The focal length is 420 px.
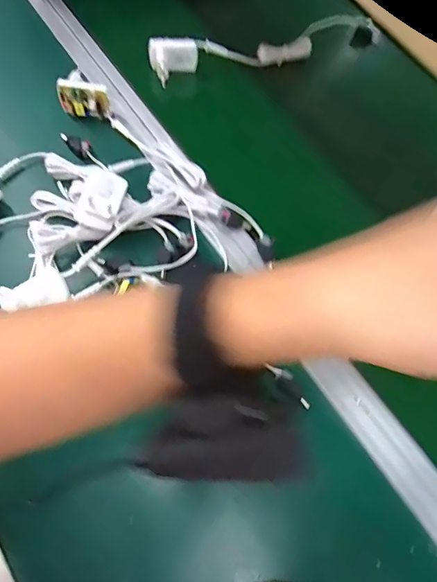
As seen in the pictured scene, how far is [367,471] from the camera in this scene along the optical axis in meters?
0.37

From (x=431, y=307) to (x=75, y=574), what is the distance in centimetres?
35.7

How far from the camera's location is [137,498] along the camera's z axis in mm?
376

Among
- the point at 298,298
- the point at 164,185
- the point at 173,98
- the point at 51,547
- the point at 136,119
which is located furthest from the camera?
the point at 173,98

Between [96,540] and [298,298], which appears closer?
[298,298]

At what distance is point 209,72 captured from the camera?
58.7 centimetres

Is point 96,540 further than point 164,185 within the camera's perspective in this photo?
No

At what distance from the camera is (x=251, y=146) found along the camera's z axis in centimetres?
66.7

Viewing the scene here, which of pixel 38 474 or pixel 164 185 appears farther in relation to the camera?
pixel 164 185

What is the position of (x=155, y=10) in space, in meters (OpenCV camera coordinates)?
(-0.113, -0.507, 0.757)

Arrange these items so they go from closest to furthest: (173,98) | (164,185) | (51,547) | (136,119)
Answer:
(51,547) < (164,185) < (136,119) < (173,98)

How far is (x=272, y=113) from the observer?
0.65 m

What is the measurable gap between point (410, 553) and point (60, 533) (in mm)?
295

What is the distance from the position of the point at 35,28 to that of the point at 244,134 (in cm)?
32.9

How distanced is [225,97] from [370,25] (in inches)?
9.62

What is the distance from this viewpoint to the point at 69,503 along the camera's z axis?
1.180ft

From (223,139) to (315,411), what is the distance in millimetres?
443

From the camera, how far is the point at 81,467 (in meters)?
0.37

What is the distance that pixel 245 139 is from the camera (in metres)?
0.66

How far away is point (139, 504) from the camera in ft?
1.23

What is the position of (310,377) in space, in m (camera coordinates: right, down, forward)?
(0.085, 0.080, 0.388)

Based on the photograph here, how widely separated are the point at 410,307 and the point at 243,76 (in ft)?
1.84

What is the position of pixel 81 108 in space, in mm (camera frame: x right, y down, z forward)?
(-162, -216, 495)
